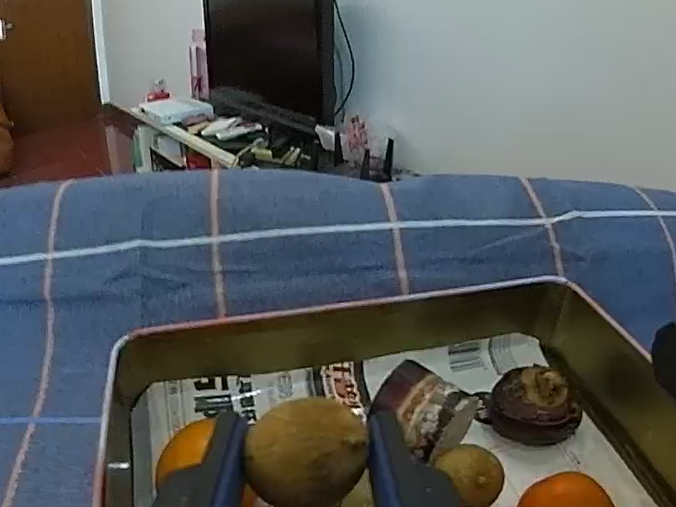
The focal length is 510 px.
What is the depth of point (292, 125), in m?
1.519
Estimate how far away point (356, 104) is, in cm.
152.0
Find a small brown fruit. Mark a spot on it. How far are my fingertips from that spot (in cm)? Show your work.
Where the fingertips would meet: at (305, 431), depth: about 13.1 cm
Small brown fruit: at (304, 460), depth: about 10.3 cm
Ahead = object depth - fingertip depth = 10.3 - 13.1 = -2.8 cm
Right of the fingertips: about 0.0 cm
Down from the fingertips: about -0.1 cm
Total distance = sqrt(ahead^2 + right^2 + down^2) = sqrt((-2.8)^2 + 0.0^2 + (-0.1)^2) = 2.8 cm
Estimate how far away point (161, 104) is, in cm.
204.9
